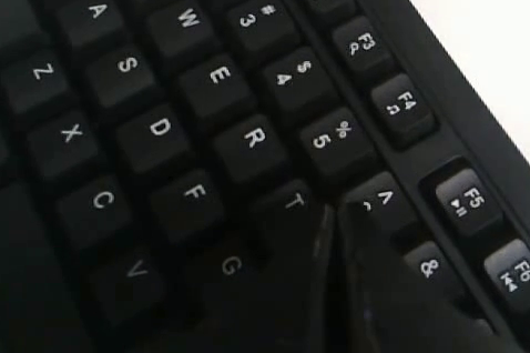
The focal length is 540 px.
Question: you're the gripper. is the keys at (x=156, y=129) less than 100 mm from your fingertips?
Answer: yes

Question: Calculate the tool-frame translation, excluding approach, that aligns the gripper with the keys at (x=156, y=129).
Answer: 43 mm to the left and 24 mm up

